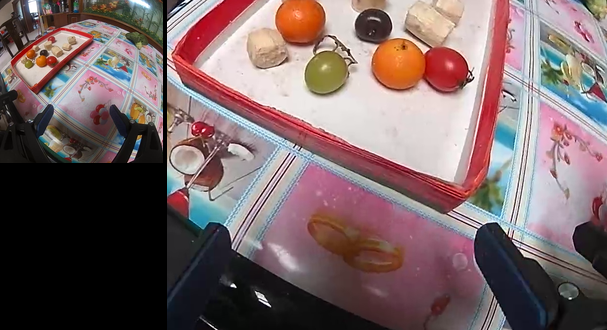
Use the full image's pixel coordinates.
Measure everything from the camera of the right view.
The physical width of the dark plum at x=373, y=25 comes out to 3 cm.
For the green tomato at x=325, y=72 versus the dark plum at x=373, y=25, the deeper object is the dark plum.
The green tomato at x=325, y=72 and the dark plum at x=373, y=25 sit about 6 cm from each other.
